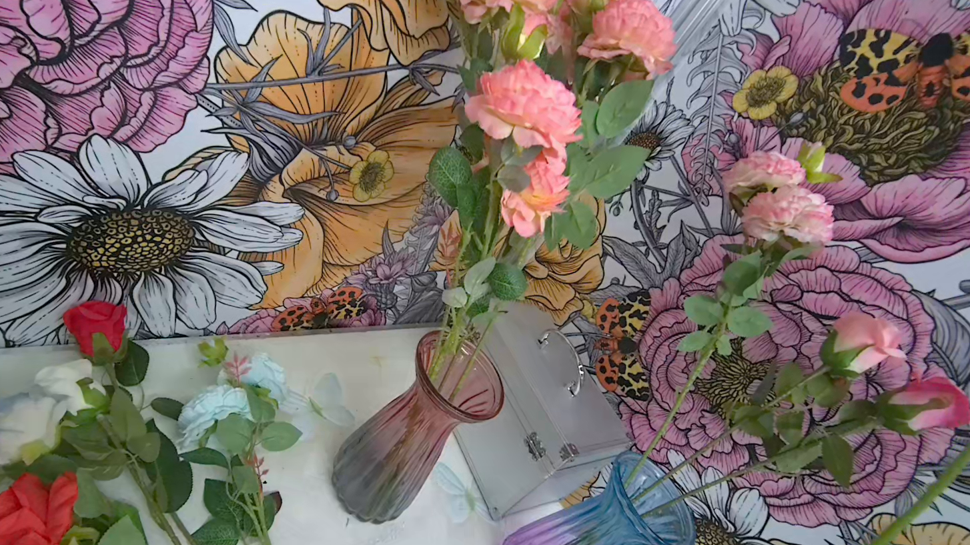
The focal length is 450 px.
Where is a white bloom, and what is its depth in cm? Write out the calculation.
Pixel: (56, 379)
Edge pixels: (61, 364), (72, 412)
Size in pixels = √((72 − 61)² + (412 − 364)²) = 49 px
Actual size ≈ 4.4 cm
Distance from the camera = focal length × actual size ÷ size in pixels = 450 × 4.4 ÷ 49 = 40.4 cm
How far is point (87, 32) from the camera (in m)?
0.314
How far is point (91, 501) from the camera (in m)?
0.369
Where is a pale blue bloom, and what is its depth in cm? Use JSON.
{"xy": [225, 401], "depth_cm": 45.6}
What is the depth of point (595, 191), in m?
0.397
